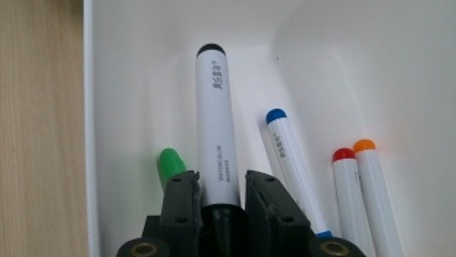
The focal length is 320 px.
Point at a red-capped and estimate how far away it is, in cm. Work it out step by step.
Location: (348, 194)
Edges: (340, 211), (364, 206)
Size in the image = √((364 − 340)² + (211 − 206)²) = 25 px
Real size ≈ 1.5 cm
Distance from the camera = focal length × real size / size in the image = 320 × 1.5 / 25 = 19.2 cm
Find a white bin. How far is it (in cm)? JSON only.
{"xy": [414, 65], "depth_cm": 19.8}
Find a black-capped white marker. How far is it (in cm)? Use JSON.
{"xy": [217, 138], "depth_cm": 11.8}
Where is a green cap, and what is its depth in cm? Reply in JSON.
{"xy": [169, 163], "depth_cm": 20.7}
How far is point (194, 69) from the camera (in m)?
0.24
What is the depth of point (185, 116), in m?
0.23
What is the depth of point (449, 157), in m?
0.18
